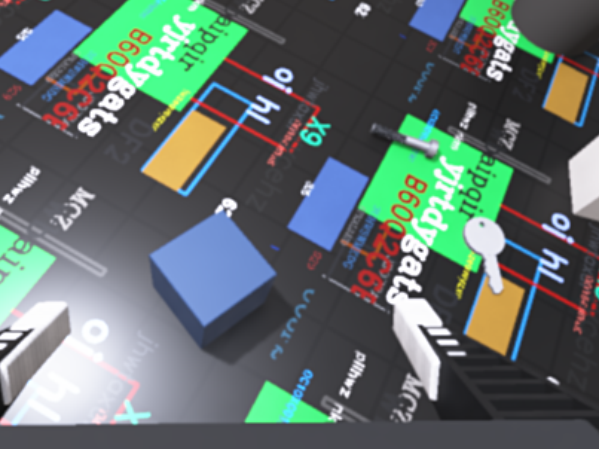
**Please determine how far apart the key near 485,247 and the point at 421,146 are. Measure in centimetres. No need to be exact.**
7 centimetres

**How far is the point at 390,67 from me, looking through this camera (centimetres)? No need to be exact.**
34 centimetres

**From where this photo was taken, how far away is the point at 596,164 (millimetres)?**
306 millimetres

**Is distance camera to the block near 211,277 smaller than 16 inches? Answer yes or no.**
Yes

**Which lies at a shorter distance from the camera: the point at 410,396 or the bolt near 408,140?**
The point at 410,396

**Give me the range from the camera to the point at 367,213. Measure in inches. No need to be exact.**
11 inches

